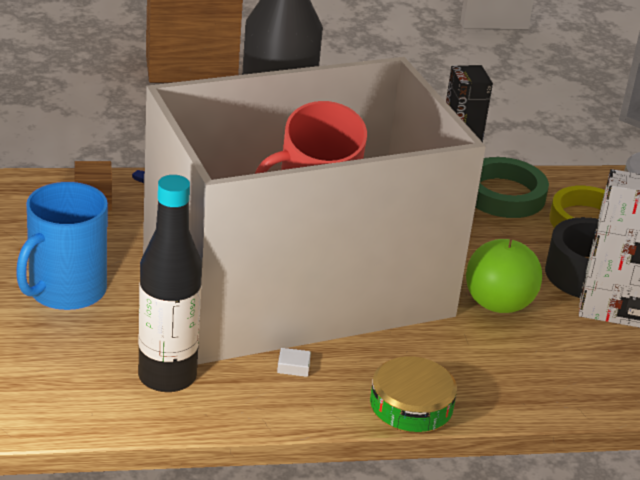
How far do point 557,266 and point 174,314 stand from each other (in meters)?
0.48

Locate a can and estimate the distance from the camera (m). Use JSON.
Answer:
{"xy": [413, 394], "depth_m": 1.441}

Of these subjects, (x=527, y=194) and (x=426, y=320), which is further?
(x=527, y=194)

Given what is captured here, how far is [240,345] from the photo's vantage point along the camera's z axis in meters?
1.51

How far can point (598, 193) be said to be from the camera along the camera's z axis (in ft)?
5.94

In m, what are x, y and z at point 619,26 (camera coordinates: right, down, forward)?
(0.802, -0.572, 3.896)

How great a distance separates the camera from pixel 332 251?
1.49 metres

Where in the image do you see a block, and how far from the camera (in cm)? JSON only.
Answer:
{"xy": [294, 362], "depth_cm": 149.9}

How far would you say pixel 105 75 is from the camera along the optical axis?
3.43m

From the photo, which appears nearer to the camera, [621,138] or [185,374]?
[185,374]

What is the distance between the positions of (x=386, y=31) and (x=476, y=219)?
2039 millimetres

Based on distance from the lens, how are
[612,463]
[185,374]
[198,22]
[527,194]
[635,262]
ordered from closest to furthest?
[185,374], [635,262], [527,194], [612,463], [198,22]

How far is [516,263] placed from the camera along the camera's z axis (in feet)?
5.18

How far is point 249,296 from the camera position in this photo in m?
1.48

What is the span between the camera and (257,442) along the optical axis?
4.644 ft

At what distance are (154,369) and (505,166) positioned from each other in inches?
23.92

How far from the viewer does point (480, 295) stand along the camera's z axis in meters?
1.59

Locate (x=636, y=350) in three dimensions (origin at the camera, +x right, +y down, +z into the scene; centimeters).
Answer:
(34.6, 12.1, 158.8)

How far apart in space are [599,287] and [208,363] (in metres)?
0.44
